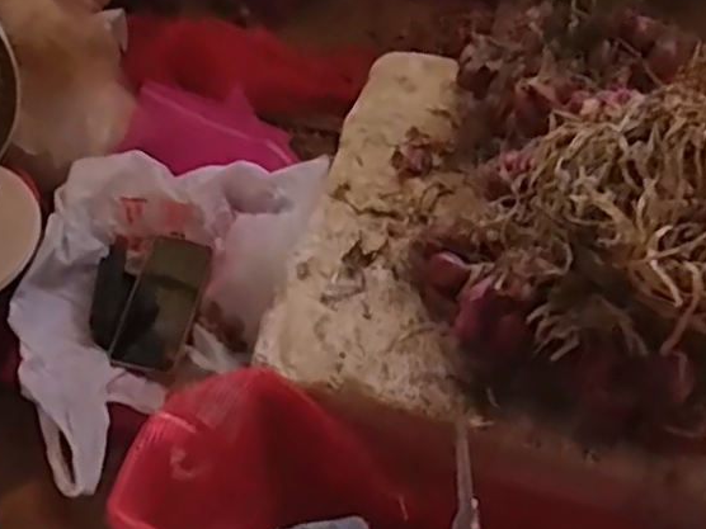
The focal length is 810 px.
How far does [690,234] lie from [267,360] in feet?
1.007

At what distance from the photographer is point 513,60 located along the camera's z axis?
2.301ft

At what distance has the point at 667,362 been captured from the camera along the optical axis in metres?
0.526

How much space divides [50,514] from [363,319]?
409 mm

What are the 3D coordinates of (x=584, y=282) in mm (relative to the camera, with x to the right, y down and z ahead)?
(151, 12, 531)

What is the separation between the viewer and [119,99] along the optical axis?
3.269ft

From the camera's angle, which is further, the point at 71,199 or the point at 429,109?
the point at 71,199

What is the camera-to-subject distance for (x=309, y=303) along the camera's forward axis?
63.1 centimetres

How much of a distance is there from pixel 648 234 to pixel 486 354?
147mm

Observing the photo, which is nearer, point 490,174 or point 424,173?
point 490,174

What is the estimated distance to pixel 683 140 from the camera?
0.481 meters

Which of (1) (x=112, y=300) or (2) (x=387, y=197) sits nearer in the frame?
(2) (x=387, y=197)

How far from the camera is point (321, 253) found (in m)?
0.664

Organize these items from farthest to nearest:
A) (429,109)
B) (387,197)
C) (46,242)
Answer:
1. (46,242)
2. (429,109)
3. (387,197)

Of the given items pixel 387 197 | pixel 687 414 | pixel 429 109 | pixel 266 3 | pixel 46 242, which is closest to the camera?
pixel 687 414

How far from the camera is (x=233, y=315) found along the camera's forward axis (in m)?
0.912

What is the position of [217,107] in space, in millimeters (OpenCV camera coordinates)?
(-180, -210, 1072)

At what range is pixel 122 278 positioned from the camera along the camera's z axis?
0.934 meters

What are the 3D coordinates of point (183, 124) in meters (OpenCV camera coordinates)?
(-0.215, -0.177, 1.018)

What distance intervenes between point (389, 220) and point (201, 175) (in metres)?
0.380

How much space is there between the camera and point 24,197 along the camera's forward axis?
966 mm

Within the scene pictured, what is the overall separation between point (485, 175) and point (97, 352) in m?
0.505

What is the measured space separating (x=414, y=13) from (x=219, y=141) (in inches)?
22.65
